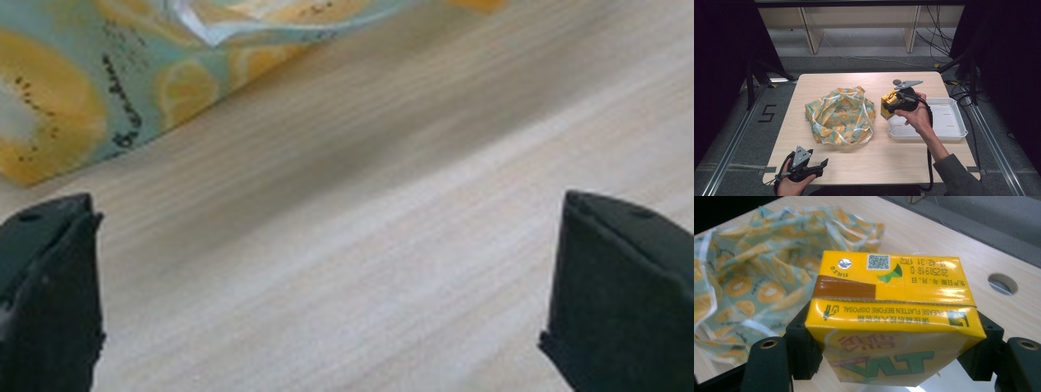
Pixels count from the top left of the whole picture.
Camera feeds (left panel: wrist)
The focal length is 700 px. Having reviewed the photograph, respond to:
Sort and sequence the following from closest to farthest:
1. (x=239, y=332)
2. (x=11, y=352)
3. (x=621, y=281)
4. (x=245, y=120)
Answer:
(x=11, y=352)
(x=621, y=281)
(x=239, y=332)
(x=245, y=120)

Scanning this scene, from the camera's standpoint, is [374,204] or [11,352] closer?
[11,352]

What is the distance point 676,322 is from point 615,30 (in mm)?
157

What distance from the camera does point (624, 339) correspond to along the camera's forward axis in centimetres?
8.8

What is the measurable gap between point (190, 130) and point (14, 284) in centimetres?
11.7

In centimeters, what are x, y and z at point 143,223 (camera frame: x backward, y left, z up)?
(-16.5, 5.0, -0.7)

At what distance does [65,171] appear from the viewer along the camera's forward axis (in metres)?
0.170

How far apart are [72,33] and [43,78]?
0.64 inches

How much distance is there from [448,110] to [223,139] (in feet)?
0.202

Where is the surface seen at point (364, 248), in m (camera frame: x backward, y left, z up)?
(-0.166, -0.004, -0.012)

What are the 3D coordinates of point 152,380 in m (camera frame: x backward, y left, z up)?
(-0.143, 0.041, -0.039)

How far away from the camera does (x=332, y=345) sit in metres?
0.152

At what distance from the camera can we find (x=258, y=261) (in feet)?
0.530

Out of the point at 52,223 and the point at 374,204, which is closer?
the point at 52,223

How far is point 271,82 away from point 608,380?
0.421 ft

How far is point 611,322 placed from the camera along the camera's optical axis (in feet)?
0.297

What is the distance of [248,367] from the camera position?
0.482 ft

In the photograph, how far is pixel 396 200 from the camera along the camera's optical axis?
0.573 ft

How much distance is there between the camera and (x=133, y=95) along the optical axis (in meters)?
0.160

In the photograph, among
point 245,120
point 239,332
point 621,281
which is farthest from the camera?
point 245,120

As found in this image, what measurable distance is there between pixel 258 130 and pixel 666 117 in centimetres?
11.0

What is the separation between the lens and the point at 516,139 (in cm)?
18.9
